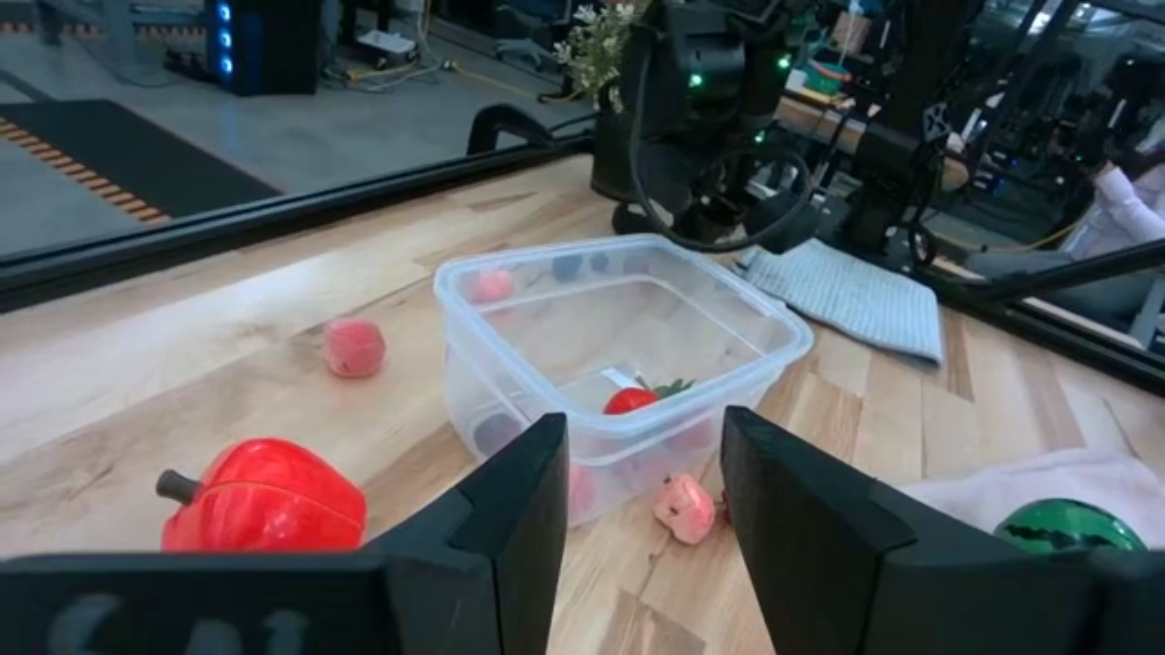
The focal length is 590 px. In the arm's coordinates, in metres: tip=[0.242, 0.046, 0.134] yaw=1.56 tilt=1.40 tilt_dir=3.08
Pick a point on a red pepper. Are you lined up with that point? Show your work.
Red pepper: pixel (273, 503)
Where the gripper would land if lowered vertically: below the image
Offset right in the image ≈ -0.085 m
Offset up in the image ≈ 0.047 m
Image right, in the arm's axes = (cos(yaw), sin(yaw)) = (cos(1.56), sin(1.56)) = (0.011, 1.000)
Image up, in the arm's axes = (-sin(yaw), cos(yaw)) = (-1.000, 0.011)
Move = offset right · image right + offset up · image up = -0.085 · (0.011, 1.000) + 0.047 · (-1.000, 0.011) = (-0.048, -0.084) m
Goal = tip + move = (0.242, 0.046) + (-0.048, -0.084) = (0.194, -0.038) m
Length of the move = √((-0.048)² + (-0.084)²) = 0.097 m
Lined up (within 0.02 m)? 0.097 ≥ 0.02, so no
